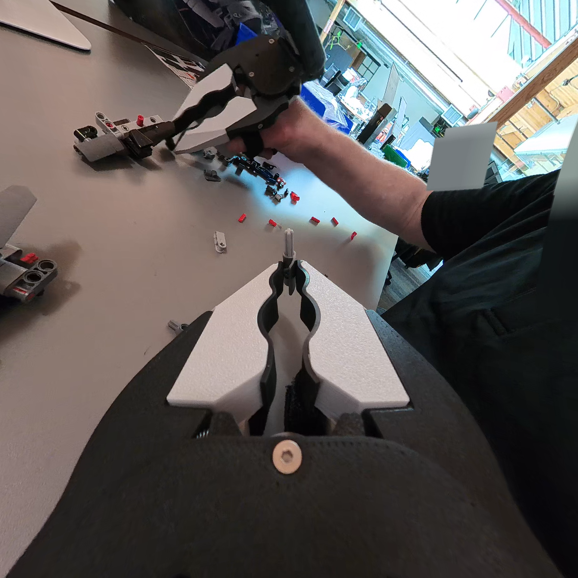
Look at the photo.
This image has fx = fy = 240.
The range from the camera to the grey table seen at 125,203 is 19.7 cm.
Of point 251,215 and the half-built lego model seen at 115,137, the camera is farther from point 251,215.
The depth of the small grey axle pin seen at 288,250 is 13.0 cm.
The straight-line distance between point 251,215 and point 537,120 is 663.7 cm.
